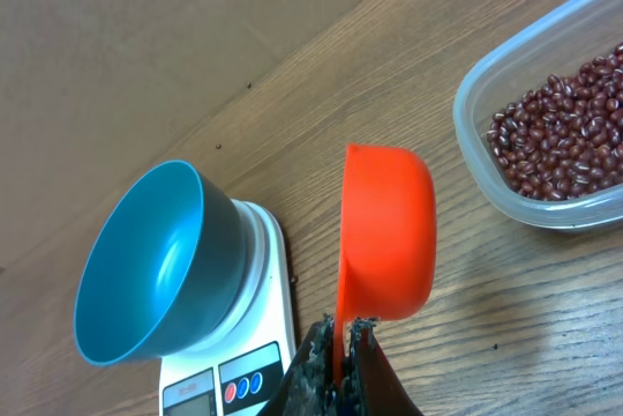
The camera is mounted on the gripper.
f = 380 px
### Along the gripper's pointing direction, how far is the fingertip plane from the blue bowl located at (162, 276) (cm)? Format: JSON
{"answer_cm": 23.4}

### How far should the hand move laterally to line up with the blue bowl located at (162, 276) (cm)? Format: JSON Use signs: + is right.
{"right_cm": -18.8}

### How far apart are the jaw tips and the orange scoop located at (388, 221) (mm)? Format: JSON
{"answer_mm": 33}

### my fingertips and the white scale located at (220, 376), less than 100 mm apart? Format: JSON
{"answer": false}

